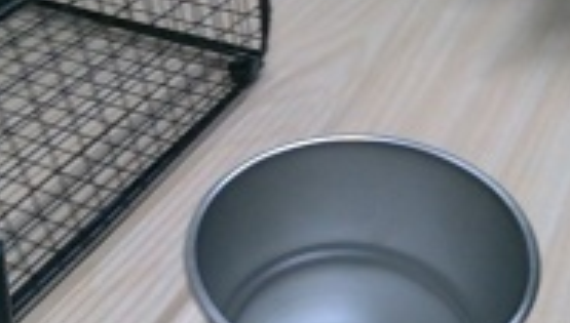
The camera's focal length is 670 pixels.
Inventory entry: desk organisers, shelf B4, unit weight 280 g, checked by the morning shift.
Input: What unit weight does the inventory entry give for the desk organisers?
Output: 280 g
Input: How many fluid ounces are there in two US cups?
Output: 16 fluid ounces
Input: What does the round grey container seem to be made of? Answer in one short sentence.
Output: It seems to be made of metal.
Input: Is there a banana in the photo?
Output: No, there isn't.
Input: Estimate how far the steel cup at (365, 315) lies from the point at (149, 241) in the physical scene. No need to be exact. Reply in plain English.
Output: The point at (149, 241) and the steel cup at (365, 315) are 10 centimetres apart.
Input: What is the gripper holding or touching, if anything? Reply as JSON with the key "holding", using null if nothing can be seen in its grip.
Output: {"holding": null}
